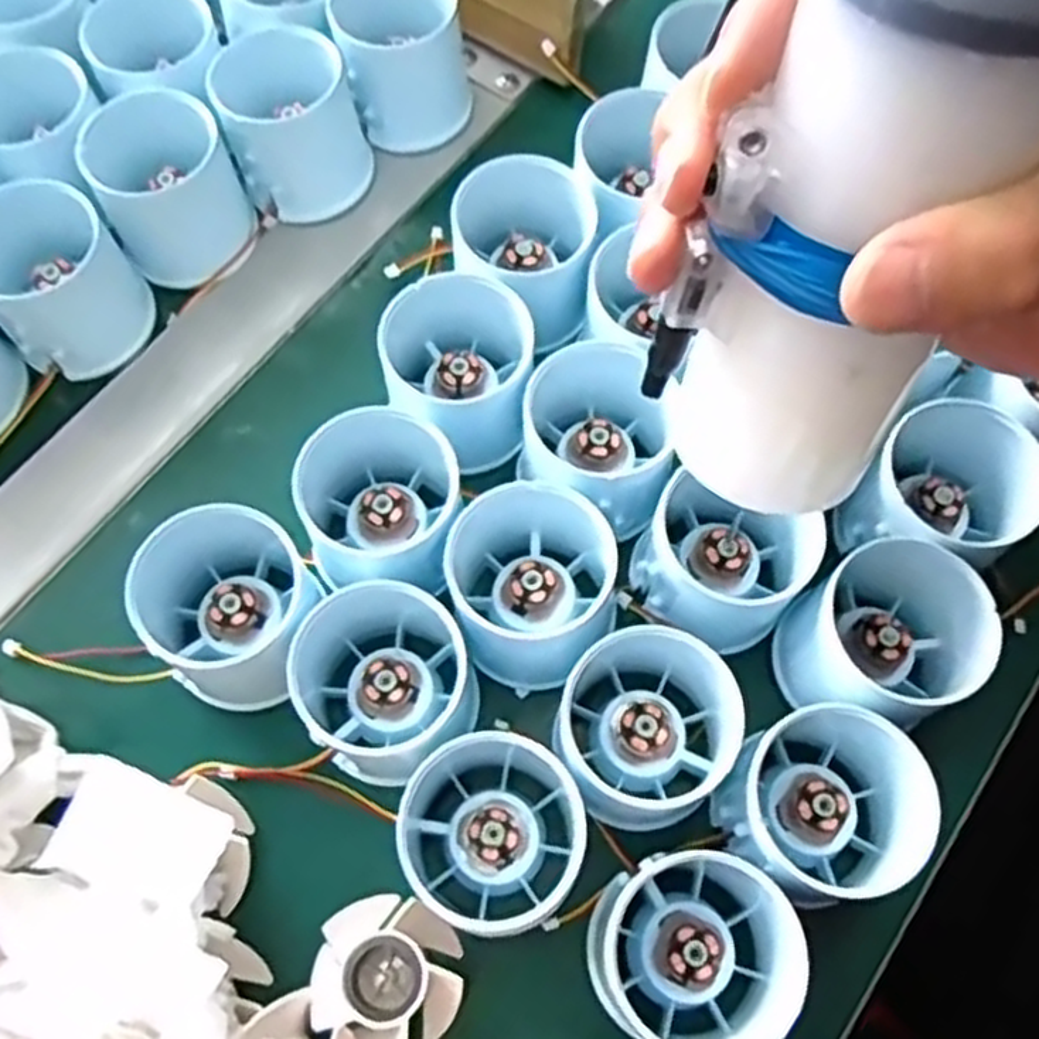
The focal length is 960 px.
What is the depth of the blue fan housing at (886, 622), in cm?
30.5
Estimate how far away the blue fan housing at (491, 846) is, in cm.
28.3
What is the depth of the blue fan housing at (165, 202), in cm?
37.7
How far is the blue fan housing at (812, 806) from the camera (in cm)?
28.6
